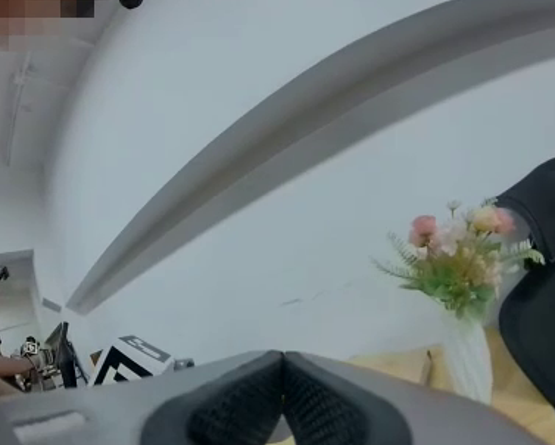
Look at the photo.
**Camera distance of point column 380, row 159, in inches? Roughly is fine. Return JSON.**
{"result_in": 22}

**Camera distance of point column 208, row 168, in inches? Roughly is fine. Return JSON.**
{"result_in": 30}

**Camera distance of point column 461, row 283, in inches? Roughly is fine. Return JSON.**
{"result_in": 9}

**Camera distance of point column 220, row 313, in inches? Roughly is fine. Return JSON.**
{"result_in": 34}

**Camera distance of point column 96, row 227, in inches? Roughly is fine. Return JSON.**
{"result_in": 43}

**Camera distance of point column 89, row 139, in inches? Roughly is fine. Return JSON.**
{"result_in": 46}

**Say how far point column 461, row 283 is from point column 220, row 313. (Unit: inches) Roughly is fine. Return JSON.**
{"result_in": 33}

